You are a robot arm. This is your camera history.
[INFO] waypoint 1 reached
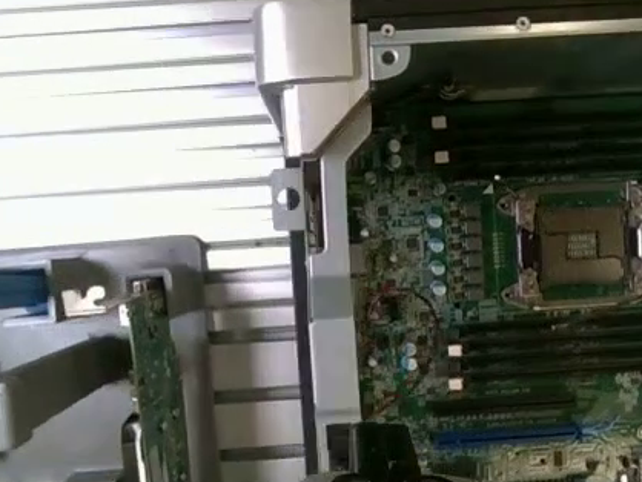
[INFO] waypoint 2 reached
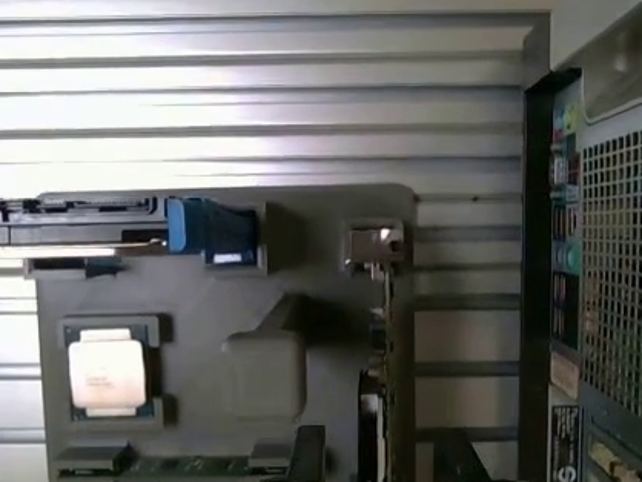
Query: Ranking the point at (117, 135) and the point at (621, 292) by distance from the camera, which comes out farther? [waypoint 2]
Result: point at (117, 135)
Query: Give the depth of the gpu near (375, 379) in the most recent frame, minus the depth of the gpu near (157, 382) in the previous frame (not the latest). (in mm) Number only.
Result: -56
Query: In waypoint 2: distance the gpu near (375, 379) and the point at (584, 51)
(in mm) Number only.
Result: 170
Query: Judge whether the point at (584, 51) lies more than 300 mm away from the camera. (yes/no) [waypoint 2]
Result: No
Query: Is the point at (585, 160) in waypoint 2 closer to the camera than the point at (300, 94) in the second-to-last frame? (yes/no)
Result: No
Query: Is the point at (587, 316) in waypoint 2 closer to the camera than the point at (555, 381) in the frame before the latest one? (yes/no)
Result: Yes
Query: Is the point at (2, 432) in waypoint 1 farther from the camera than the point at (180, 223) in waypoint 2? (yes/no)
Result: Yes
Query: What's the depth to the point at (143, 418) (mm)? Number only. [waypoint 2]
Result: 335
